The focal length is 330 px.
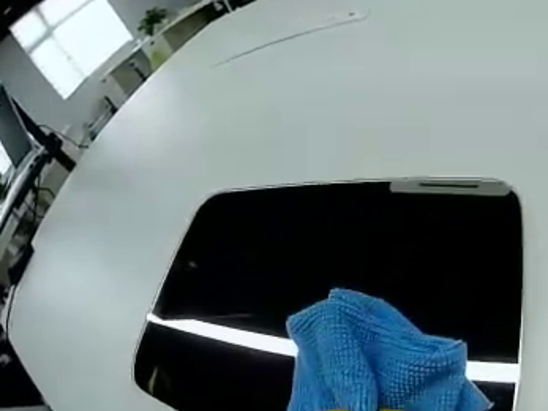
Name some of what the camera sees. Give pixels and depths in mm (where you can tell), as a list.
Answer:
- cloth [376,364]: 104 mm
- mirror [345,282]

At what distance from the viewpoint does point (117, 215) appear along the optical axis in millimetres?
382

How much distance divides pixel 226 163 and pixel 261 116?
0.222 feet

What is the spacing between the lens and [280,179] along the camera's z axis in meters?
0.250

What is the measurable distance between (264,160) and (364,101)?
3.82 inches

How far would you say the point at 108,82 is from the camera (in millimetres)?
4084

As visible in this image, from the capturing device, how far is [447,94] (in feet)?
0.742

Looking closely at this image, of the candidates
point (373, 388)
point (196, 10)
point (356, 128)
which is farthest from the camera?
point (196, 10)

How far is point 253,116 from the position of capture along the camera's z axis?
13.67 inches

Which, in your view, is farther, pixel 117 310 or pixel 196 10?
pixel 196 10

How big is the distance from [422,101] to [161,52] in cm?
387.9

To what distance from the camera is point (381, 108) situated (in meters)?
0.250

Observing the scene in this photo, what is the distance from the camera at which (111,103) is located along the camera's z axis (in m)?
4.352

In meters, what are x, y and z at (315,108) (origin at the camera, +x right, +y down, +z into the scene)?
(0.034, -0.090, 0.296)

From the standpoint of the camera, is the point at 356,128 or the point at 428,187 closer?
the point at 428,187

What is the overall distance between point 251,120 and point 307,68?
0.323 ft

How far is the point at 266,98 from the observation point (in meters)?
0.362

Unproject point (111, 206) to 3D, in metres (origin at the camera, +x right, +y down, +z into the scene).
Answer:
(-0.223, -0.008, 0.416)
